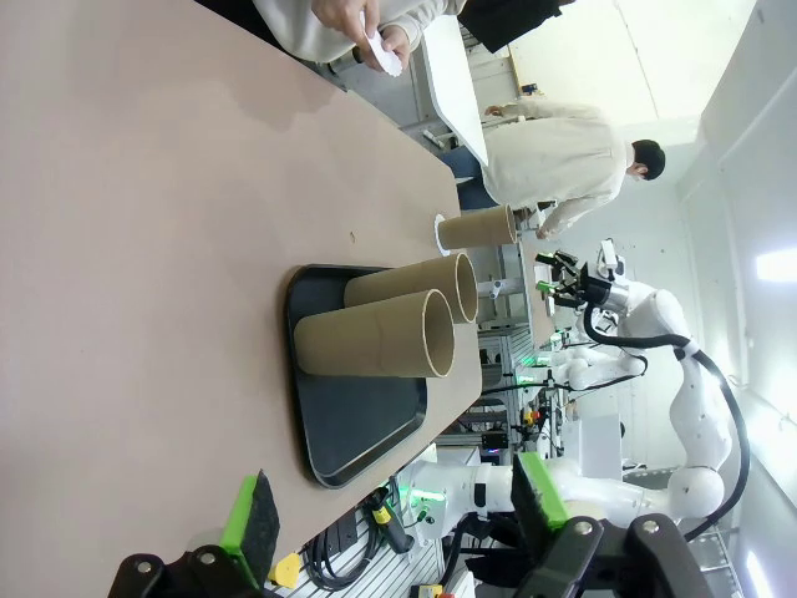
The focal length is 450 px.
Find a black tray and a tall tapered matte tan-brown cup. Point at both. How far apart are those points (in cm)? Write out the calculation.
Black tray: pixel (353, 417), depth ~ 57.0 cm
Tall tapered matte tan-brown cup: pixel (400, 336), depth ~ 41.0 cm
Gap in the image plane ~ 13.2 cm
Depth gap = 57.0 - 41.0 = 16.0 cm
Total distance = sqrt(gap in the image plane**2 + depth gap**2) = sqrt(13.2**2 + 16.0**2) = 20.7 cm
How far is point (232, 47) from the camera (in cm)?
42.1
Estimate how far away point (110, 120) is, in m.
0.287
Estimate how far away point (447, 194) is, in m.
1.059
